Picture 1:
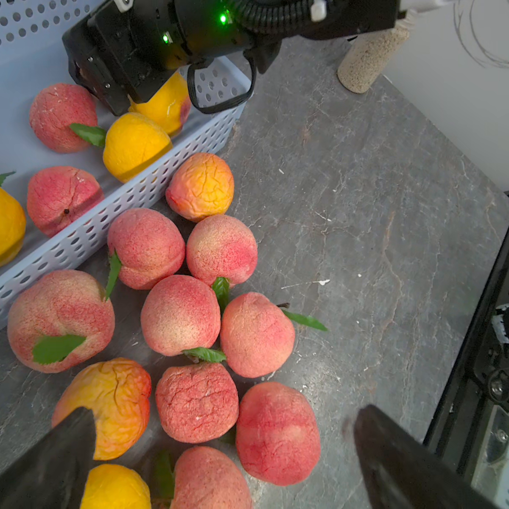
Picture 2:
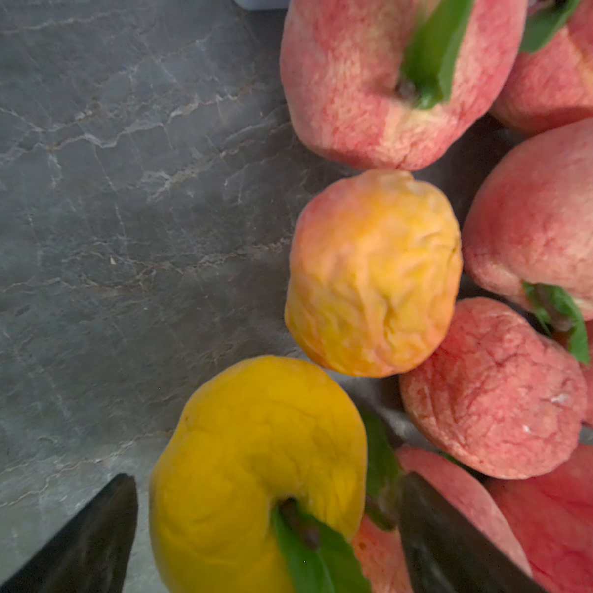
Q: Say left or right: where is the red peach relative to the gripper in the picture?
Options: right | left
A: right
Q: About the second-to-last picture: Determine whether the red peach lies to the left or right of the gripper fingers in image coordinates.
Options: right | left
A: left
